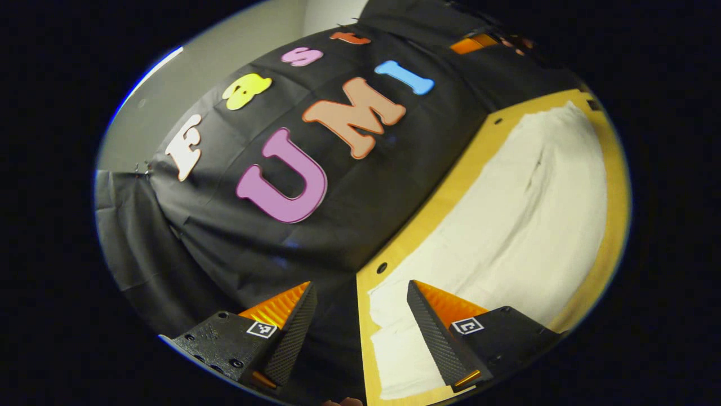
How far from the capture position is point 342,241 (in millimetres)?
664

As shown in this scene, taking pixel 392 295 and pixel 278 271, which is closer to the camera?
pixel 392 295

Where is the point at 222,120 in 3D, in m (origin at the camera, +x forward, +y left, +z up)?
(0.520, 0.587, 0.416)

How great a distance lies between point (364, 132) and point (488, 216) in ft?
1.634

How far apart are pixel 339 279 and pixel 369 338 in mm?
359

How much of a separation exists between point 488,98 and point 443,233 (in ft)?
2.924

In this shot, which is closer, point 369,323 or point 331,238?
point 369,323

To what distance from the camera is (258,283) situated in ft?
1.898

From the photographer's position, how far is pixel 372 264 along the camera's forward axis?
2.316 ft

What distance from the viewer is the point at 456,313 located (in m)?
0.079

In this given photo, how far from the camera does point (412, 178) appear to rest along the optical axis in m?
0.660

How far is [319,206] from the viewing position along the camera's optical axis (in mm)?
616

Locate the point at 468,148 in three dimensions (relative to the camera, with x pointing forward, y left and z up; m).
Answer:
(0.702, -0.515, 0.315)

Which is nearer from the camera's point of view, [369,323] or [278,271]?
[369,323]

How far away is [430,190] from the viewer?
69.3 centimetres

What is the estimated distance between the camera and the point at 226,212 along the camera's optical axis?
0.546m

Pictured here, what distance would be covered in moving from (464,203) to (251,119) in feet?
2.744

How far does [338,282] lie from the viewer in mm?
681

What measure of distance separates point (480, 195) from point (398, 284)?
373 millimetres

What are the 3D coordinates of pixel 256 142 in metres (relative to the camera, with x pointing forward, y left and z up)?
(0.547, 0.382, 0.268)

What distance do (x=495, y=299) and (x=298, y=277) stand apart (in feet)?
2.152
